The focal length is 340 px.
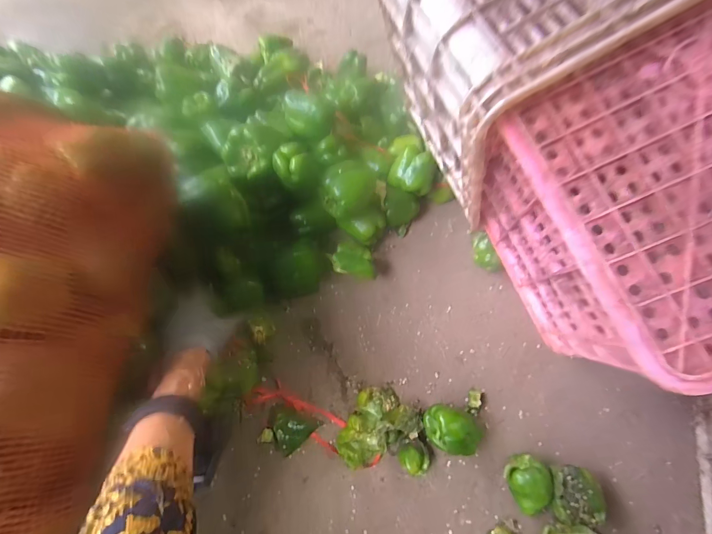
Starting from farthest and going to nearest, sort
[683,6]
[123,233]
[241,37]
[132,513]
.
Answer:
[241,37] > [123,233] > [683,6] > [132,513]

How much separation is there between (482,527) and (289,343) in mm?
415

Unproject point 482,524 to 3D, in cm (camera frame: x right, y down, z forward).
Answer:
(19.3, 39.0, 52.1)

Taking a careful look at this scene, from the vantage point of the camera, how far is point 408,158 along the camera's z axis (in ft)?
2.210

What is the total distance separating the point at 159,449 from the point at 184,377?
9.5 centimetres

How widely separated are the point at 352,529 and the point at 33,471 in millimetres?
418

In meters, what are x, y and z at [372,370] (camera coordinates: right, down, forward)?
(0.029, 0.184, 0.607)

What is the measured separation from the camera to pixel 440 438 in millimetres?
522

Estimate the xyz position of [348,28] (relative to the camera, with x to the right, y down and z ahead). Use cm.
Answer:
(-2.3, -70.0, 101.1)

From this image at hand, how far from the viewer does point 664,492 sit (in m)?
0.544

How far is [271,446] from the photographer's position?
55.0 cm

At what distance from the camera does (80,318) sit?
12.87 inches

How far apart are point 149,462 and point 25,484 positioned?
0.370 feet

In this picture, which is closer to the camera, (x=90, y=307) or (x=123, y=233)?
(x=90, y=307)

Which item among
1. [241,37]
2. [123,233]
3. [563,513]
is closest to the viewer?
[123,233]

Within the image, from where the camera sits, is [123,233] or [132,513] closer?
[132,513]

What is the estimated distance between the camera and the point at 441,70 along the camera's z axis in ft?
1.261

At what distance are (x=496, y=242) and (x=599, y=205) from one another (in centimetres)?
28.7

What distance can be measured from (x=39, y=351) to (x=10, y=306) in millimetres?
43

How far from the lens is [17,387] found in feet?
0.903

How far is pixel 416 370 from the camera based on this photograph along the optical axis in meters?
0.608

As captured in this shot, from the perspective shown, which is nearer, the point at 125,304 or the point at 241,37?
the point at 125,304

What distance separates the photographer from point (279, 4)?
3.597 ft
